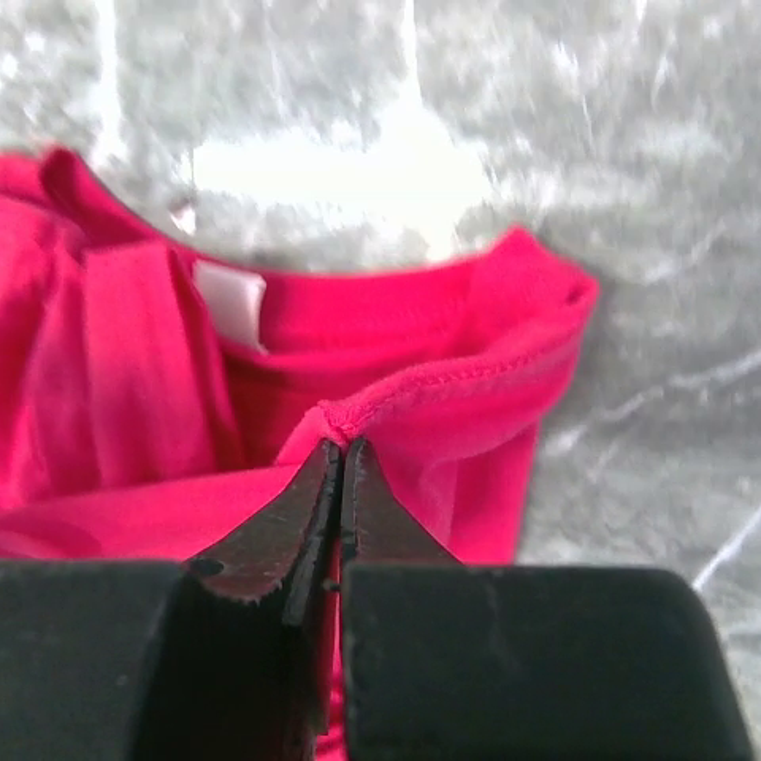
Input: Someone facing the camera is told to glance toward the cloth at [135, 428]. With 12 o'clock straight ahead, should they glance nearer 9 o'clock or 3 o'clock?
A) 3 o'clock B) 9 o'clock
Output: A
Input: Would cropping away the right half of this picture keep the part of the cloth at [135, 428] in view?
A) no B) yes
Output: B
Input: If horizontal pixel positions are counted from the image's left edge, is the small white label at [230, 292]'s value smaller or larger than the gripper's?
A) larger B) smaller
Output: B
